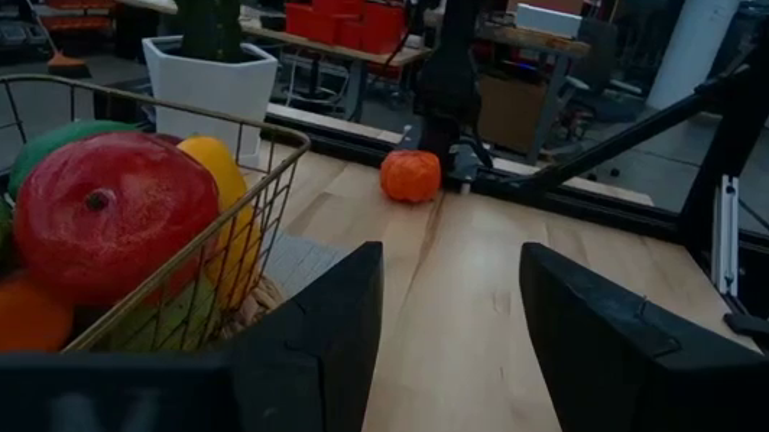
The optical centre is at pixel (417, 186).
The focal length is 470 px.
What would the coordinates of the produce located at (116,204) be in the camera's reference frame (x right, y up, z forward), in mm?
-129, -8, 200

